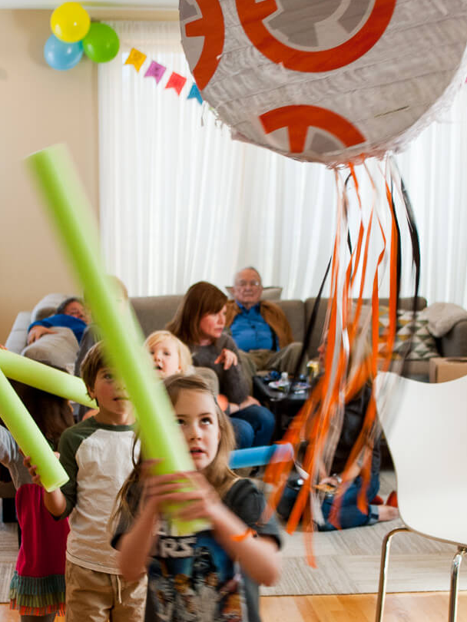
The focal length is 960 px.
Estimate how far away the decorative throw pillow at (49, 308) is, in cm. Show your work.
Edges: (30, 323), (62, 293)
Actual span ~ 24.2 cm
Span in pixels = sqrt((62 - 30)**2 + (323 - 293)**2) = 44 px
Depth = focal length * actual span / span in pixels = 960 * 24.2 / 44 = 528.0 cm
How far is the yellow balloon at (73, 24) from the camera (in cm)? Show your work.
Edges: (50, 22), (91, 22)
Actual span ~ 24.8 cm
Span in pixels = 91 - 50 = 41 px
Depth = focal length * actual span / span in pixels = 960 * 24.8 / 41 = 580.7 cm
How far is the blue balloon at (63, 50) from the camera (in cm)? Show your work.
Edges: (43, 52), (83, 52)
Actual span ~ 25.8 cm
Span in pixels = 83 - 43 = 40 px
Depth = focal length * actual span / span in pixels = 960 * 25.8 / 40 = 619.2 cm
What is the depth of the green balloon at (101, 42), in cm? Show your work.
Edges: (100, 21), (100, 63)
Actual span ~ 26.9 cm
Span in pixels = 63 - 21 = 42 px
Depth = focal length * actual span / span in pixels = 960 * 26.9 / 42 = 614.9 cm
